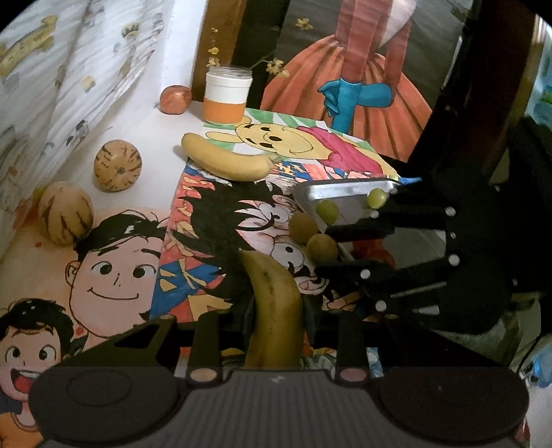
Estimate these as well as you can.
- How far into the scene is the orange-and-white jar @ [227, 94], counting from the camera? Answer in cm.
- Approx. 38.5 centimeters.
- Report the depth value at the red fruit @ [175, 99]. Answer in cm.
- Approx. 39.6 centimeters.
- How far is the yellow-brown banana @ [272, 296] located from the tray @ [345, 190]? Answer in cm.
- Approx. 21.7 centimeters.
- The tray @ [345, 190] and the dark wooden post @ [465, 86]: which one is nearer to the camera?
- The tray.
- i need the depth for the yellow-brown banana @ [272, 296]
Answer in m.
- Approx. 0.146 meters.
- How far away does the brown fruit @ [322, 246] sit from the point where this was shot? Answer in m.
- Approx. 0.207 meters.
